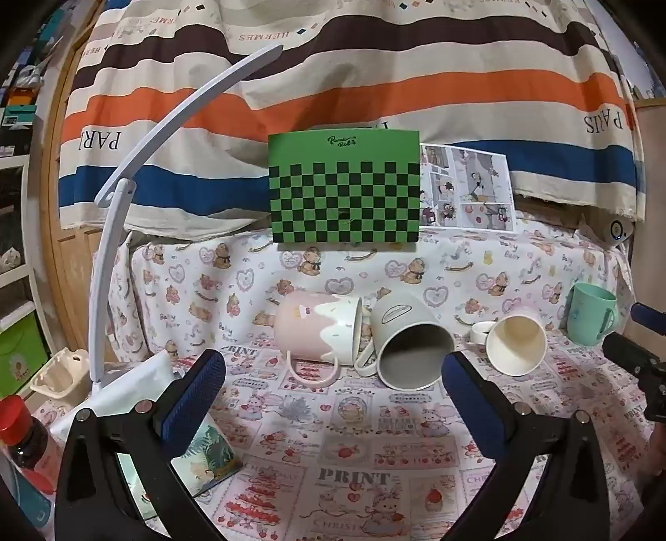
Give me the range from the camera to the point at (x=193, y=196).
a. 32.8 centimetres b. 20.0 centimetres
a.
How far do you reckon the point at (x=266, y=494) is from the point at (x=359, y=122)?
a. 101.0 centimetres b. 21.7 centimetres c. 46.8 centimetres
c.
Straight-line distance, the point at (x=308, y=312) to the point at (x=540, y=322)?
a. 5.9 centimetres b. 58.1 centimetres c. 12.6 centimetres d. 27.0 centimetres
d.
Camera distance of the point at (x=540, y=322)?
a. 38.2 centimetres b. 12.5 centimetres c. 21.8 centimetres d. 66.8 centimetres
c.
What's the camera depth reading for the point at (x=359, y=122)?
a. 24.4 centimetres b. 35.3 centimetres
b.
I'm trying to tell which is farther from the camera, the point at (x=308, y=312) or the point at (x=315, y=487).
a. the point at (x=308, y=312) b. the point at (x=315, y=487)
a.
